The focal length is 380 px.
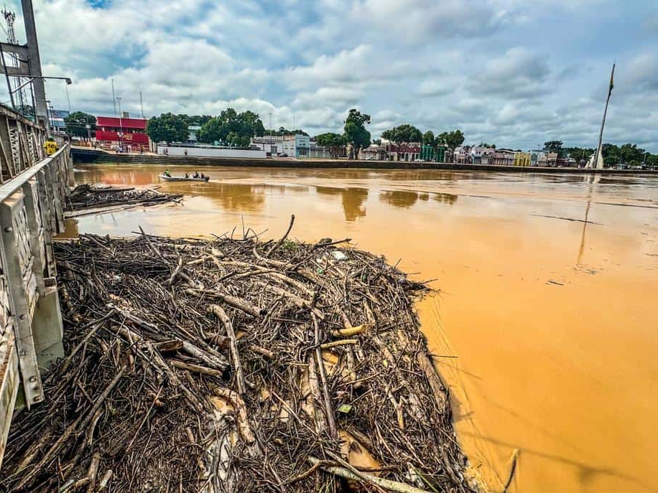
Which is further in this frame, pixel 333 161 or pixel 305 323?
pixel 333 161

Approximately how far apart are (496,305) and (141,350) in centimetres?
622

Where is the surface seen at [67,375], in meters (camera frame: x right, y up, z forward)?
(-2.30, -1.15, 3.63)

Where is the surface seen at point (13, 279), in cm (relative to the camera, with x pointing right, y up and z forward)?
(-206, -22, 271)

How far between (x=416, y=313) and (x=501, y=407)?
8.00 feet

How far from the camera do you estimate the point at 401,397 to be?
13.8 ft

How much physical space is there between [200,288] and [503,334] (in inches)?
195

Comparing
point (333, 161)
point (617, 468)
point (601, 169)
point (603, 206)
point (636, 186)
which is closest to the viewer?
point (617, 468)

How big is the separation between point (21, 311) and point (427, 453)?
3438mm

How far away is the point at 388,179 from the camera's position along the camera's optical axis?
39.9m

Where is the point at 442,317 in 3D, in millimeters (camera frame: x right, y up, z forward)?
(2071, -1286, 6817)

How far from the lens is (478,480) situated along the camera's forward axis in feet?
11.9

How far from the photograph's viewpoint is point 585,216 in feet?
60.9

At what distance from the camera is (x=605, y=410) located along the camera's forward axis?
4.55 m

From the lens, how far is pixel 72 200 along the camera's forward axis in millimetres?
16918

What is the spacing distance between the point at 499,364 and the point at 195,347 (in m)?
4.15

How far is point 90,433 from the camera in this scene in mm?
3195

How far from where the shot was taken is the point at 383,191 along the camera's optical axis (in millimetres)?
27986

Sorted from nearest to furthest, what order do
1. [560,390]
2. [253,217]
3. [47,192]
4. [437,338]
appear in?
[560,390] < [437,338] < [47,192] < [253,217]

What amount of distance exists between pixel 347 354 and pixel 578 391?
3.18 meters

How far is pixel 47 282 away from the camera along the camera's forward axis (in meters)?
4.09

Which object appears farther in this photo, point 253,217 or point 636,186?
point 636,186

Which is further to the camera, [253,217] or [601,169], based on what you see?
[601,169]
